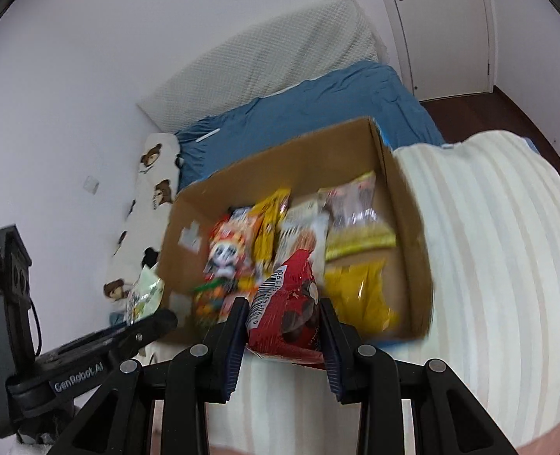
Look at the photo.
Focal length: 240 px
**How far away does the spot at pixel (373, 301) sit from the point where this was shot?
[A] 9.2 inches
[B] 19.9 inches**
A

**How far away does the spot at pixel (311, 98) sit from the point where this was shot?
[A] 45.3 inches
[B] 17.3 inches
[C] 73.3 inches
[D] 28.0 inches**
A

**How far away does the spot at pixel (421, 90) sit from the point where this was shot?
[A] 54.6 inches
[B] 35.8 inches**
A

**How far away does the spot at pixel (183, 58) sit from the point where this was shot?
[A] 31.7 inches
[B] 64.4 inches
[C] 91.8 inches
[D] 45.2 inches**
D

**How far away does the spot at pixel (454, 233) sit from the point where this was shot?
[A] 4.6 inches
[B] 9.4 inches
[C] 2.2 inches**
B

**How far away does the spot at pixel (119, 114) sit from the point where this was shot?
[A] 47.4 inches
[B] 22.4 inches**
A

